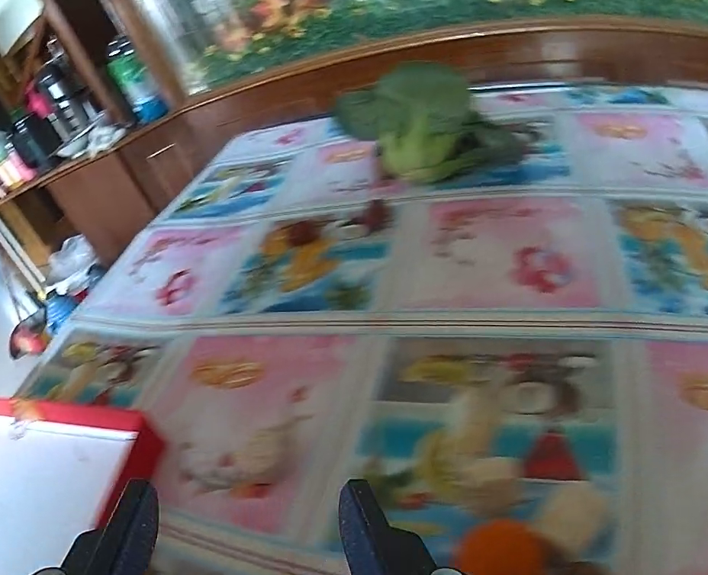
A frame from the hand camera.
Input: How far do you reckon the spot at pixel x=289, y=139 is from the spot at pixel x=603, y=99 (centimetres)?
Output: 38.9cm
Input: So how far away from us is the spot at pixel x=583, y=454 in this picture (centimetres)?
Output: 18.2cm
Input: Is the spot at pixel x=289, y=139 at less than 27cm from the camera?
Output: no
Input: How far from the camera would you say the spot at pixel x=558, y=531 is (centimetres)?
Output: 13.9cm
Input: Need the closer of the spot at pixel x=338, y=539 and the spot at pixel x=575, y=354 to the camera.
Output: the spot at pixel x=338, y=539
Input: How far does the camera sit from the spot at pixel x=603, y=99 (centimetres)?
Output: 42.9cm
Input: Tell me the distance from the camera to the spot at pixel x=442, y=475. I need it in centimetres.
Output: 19.4cm
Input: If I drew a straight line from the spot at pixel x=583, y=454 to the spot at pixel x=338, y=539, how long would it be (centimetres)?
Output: 11.5cm
